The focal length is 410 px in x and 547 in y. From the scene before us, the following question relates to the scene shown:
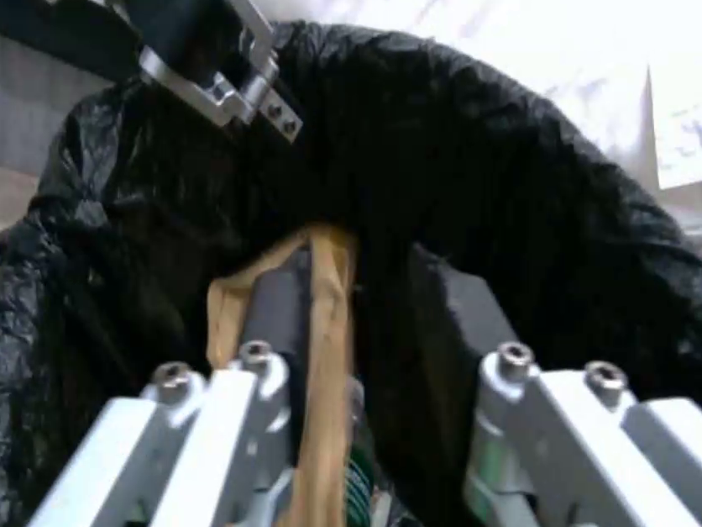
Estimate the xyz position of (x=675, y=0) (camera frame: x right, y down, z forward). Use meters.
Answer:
(0.495, -0.301, 0.650)

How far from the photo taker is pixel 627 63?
63.5 centimetres

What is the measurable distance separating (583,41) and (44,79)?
0.78 metres

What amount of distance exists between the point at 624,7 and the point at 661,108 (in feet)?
0.44

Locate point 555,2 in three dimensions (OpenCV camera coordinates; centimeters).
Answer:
(28.1, -26.9, 57.6)

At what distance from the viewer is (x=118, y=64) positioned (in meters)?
0.54

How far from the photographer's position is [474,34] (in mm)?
555

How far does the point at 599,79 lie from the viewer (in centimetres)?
63.1

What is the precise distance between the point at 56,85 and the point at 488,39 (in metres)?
0.61

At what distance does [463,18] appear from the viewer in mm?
543

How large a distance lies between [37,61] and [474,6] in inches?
23.81

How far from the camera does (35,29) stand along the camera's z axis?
50.2 cm

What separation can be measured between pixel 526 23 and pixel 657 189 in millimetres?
311

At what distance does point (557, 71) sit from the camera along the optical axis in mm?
608

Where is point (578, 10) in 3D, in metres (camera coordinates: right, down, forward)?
(0.319, -0.267, 0.590)

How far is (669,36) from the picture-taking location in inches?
25.07

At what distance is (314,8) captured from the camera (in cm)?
49.0

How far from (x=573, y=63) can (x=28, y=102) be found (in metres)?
0.80
